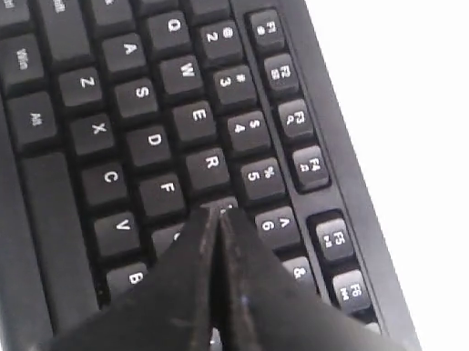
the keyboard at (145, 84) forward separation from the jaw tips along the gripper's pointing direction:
68 mm
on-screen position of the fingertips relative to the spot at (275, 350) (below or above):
above
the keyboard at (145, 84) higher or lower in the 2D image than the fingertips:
higher
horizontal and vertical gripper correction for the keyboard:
left 27 mm; up 33 mm
